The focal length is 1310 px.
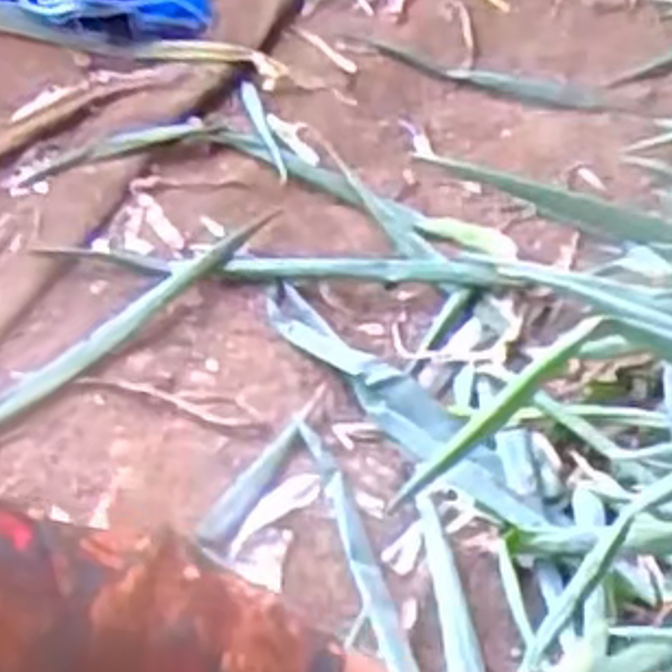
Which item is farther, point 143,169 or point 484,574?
point 143,169

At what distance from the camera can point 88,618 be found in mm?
318

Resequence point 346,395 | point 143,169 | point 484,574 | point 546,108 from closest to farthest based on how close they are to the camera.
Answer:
point 484,574 → point 346,395 → point 143,169 → point 546,108

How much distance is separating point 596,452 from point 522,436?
6.6cm

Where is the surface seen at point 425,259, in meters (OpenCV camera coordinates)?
(0.087, -0.075, 1.282)

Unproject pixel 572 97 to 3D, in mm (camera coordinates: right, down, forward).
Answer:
(279, -282, 1553)

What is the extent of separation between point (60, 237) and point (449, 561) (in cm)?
48.4

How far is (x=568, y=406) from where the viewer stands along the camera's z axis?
1.18 m

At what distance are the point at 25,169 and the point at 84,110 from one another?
102mm

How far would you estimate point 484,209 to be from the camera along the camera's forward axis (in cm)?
137.7

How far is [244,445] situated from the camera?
111.2 centimetres

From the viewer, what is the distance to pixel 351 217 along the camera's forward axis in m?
1.35

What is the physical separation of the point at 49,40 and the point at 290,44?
11.10 inches

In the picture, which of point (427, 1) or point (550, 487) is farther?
point (427, 1)

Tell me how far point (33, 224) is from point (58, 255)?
0.04 m

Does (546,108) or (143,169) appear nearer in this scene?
(143,169)

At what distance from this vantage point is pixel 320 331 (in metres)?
1.21

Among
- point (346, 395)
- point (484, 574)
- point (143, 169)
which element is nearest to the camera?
point (484, 574)

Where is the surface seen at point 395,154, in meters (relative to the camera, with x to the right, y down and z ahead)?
(0.064, -0.197, 1.423)

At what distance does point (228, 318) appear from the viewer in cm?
121.5

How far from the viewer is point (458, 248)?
1.31 meters

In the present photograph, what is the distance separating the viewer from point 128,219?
1.28 m

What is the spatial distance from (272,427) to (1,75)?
19.97 inches
